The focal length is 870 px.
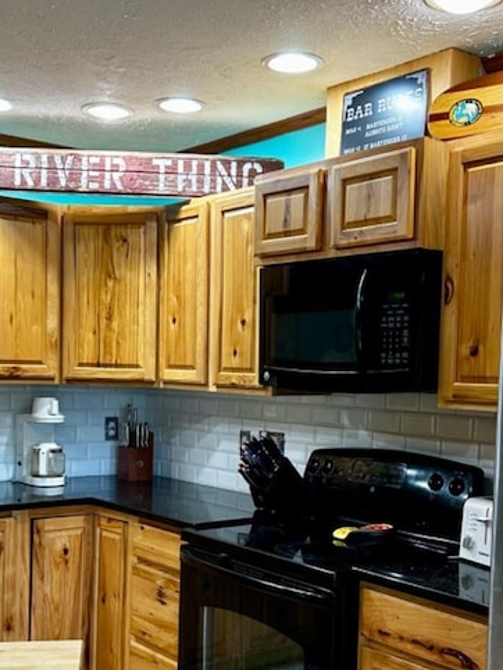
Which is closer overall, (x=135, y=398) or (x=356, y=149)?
(x=356, y=149)

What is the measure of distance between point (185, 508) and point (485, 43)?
6.16 ft

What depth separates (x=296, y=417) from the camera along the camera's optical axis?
11.3 ft

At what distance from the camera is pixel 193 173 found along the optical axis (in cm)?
350

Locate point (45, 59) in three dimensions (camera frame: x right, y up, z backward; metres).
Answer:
(-0.66, 0.87, -2.91)

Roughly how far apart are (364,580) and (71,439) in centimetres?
216

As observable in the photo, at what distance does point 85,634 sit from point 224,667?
3.21 feet

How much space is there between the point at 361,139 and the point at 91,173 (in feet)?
3.72

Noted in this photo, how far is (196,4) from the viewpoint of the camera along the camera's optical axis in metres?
2.45

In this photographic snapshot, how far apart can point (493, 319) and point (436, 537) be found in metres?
0.71

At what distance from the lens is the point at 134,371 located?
3698 mm

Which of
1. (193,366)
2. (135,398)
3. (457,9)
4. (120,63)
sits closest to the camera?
(457,9)

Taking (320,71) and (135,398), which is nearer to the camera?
(320,71)

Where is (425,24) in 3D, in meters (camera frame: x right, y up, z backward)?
(0.49, 0.86, -2.54)

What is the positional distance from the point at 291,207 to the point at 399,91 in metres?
0.50

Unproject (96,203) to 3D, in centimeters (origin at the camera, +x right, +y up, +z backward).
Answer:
(-73, 61, -424)

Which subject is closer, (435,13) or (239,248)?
(435,13)

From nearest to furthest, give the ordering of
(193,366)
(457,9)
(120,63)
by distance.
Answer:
(457,9), (120,63), (193,366)

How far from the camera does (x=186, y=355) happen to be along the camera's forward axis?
352cm

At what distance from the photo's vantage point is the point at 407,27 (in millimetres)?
2564

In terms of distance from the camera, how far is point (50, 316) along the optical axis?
12.2 ft

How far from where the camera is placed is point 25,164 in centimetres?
350

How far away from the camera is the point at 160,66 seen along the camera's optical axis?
9.70 feet
